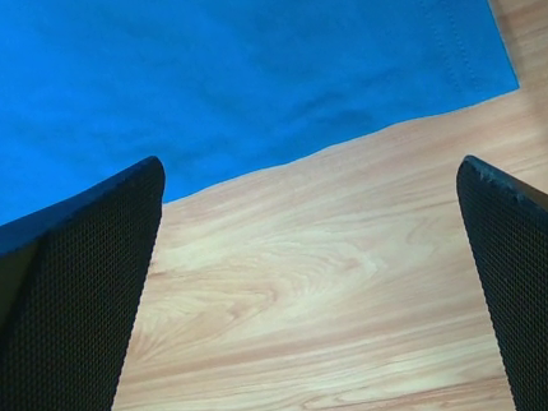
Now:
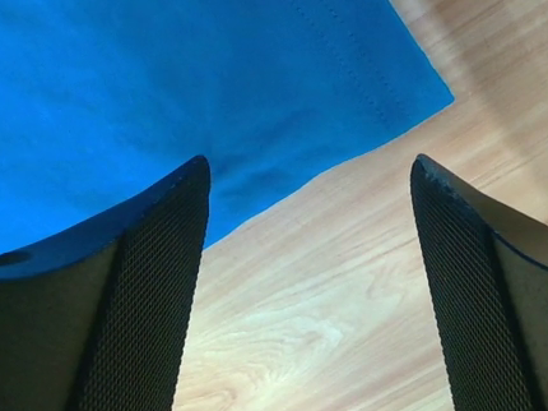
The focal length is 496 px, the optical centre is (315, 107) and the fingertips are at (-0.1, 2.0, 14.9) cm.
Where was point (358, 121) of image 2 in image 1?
[437, 88]
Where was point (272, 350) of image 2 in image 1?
[316, 266]
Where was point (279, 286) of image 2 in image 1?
[337, 212]
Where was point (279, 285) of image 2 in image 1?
[337, 211]
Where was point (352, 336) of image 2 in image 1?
[385, 272]
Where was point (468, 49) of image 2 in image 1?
[522, 55]
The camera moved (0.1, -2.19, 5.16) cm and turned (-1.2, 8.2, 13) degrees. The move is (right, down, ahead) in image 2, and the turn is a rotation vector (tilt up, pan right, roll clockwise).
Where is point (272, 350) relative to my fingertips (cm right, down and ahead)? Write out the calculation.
Same point in image 1: (316, 266)
Lens distortion: small
Corrected for the turn = (316, 266) rotated by (1.2, -8.2, -13) degrees = (280, 259)
Disparity in y = 259 - 350 = -91 px
Pixels from centre = 259 - 107 = 152 px
Depth = (focal length * move down - pixels from centre * move ahead) / disparity = (496 * (-2.19) - 152 * 5.16) / (-91) = (-1086.24 - 784.32) / (-91) = -1870.56 / (-91) = 20.6 cm
Right of the camera = (x - centre x) * depth / focal length = (272 - 315) * 20.6 / 496 = -1.8 cm
Down from the camera = (y - centre y) * depth / focal length = (350 - 107) * 20.6 / 496 = 10.1 cm
From the fingertips = (right, down, depth) - fingertips = (-1.8, 10.1, 20.6) - (-0.1, 2.0, 14.9) = (-1.7, 8.1, 5.7) cm
Between the fingers? no
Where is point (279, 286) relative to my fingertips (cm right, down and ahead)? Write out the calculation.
Same point in image 1: (337, 212)
Lens distortion: small
Corrected for the turn = (337, 212) rotated by (1.2, -8.2, -13) degrees = (288, 202)
Disparity in y = 202 - 286 = -84 px
Pixels from centre = 202 - 107 = 95 px
Depth = (focal length * move down - pixels from centre * move ahead) / disparity = (496 * (-2.19) - 95 * 5.16) / (-84) = (-1086.24 - 490.2) / (-84) = -1576.44 / (-84) = 18.8 cm
Right of the camera = (x - centre x) * depth / focal length = (279 - 315) * 18.8 / 496 = -1.4 cm
Down from the camera = (y - centre y) * depth / focal length = (286 - 107) * 18.8 / 496 = 6.8 cm
From the fingertips = (right, down, depth) - fingertips = (-1.4, 6.8, 18.8) - (-0.1, 2.0, 14.9) = (-1.3, 4.8, 3.9) cm
Between the fingers? no
